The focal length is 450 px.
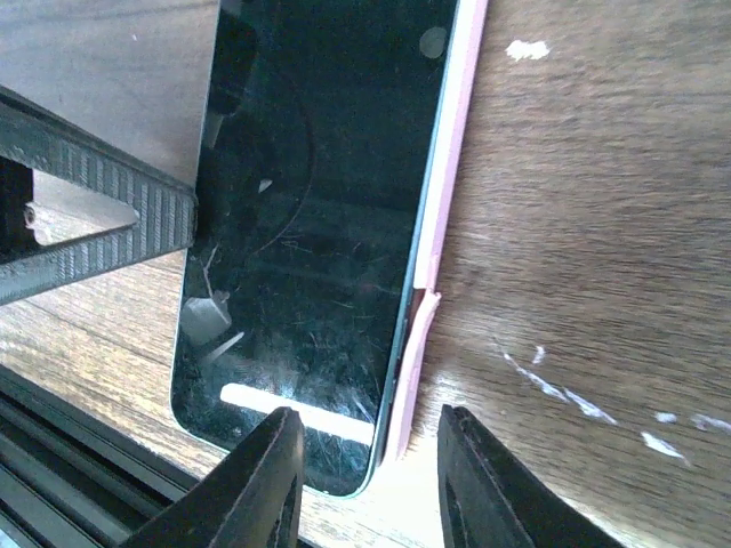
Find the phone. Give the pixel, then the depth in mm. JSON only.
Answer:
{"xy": [321, 206], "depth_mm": 119}

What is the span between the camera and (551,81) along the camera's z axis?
4.10 inches

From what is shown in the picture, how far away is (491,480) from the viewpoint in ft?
0.21

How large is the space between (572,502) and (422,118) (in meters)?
0.10

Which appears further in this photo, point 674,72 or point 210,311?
point 210,311

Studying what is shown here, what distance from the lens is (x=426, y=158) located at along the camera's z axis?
4.17 inches

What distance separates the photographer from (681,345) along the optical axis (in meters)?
0.10

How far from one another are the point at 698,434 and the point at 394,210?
0.08 meters

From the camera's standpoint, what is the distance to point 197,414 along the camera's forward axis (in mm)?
143

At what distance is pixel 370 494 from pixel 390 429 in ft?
0.12

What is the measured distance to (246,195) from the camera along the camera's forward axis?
131mm

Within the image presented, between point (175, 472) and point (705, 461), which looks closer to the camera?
point (705, 461)

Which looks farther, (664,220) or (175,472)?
(175,472)

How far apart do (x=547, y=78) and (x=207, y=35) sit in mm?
118

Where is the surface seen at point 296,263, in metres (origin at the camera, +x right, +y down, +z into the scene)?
(-0.018, -0.003, 0.123)

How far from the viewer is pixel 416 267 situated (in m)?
0.11

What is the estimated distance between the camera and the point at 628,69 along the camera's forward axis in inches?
3.80

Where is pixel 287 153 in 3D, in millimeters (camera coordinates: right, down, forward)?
(-21, -33, 123)
